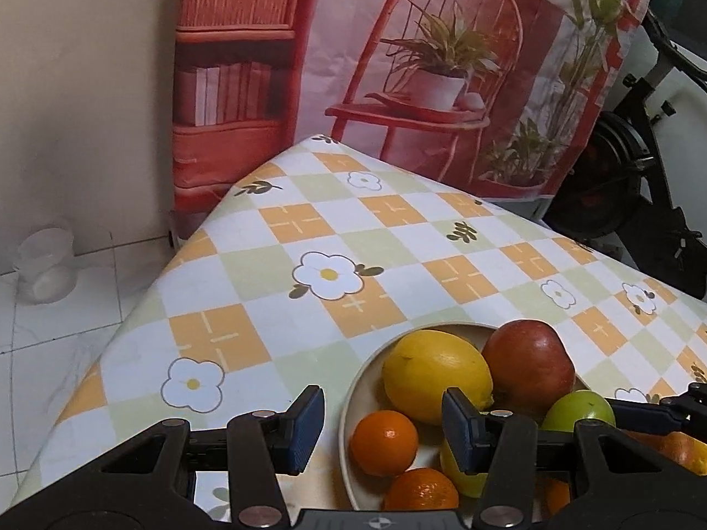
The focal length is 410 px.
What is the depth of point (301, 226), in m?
0.358
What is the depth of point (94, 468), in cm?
6.5
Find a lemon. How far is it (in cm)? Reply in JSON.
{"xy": [436, 375], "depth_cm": 21.1}
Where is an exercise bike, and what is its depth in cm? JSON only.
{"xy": [658, 176], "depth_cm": 109.4}
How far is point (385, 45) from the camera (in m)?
0.648
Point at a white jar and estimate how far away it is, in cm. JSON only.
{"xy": [45, 268], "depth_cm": 71.9}
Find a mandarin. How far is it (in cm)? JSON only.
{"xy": [383, 440], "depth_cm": 18.8}
